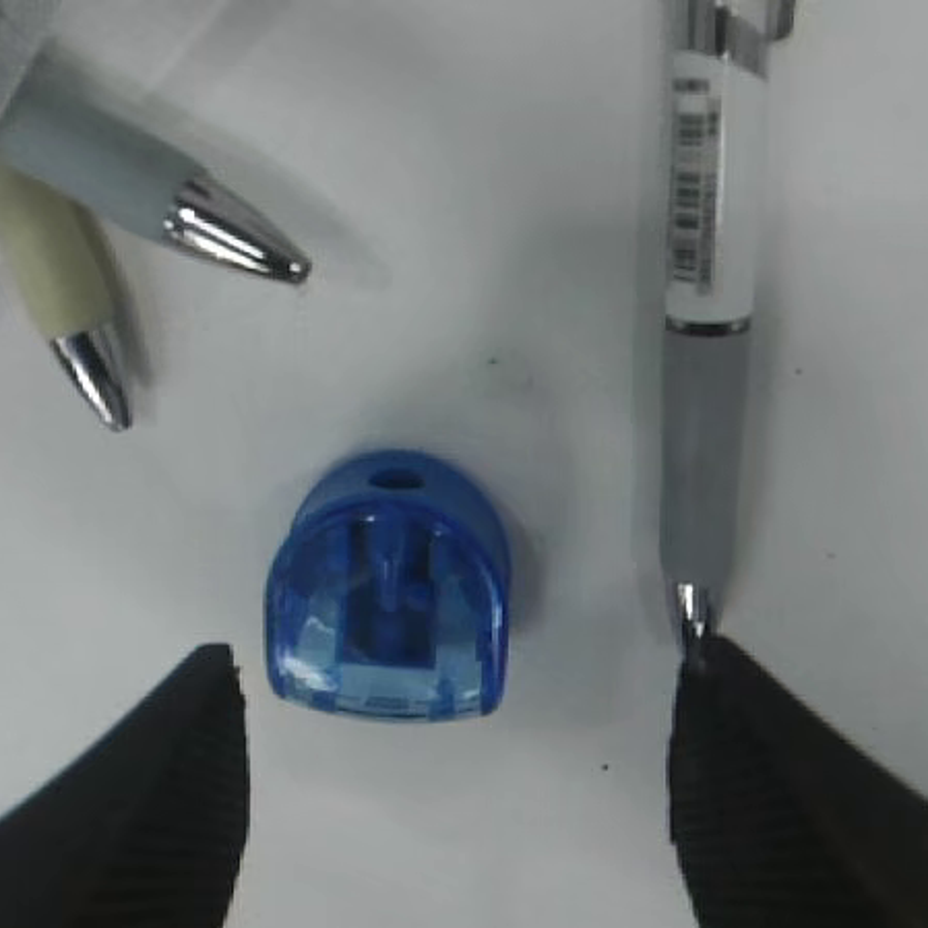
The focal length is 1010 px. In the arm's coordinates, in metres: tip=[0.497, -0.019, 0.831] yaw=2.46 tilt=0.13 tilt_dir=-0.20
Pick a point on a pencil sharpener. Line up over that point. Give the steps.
Pencil sharpener: pixel (387, 590)
Going straight down, the gripper lands at: (470, 549)
Error right in the image ≈ -0.012 m
Error up in the image ≈ -0.007 m
Image right, in the arm's axes = (cos(yaw), sin(yaw)) = (cos(2.46), sin(2.46)) = (-0.777, 0.630)
Image up, in the arm's axes = (-sin(yaw), cos(yaw)) = (-0.630, -0.777)
Move = error right * image right + error up * image up = -0.012 * (-0.777, 0.630) + (-0.007) * (-0.630, -0.777) = (0.014, -0.002) m
New position = tip + move = (0.497, -0.019) + (0.014, -0.002) = (0.511, -0.021) m
Distance to move = sqrt(0.014^2 + (-0.002)^2) = 0.014 m
Lined up already (within 0.02 m)? 0.014 < 0.02, so yes
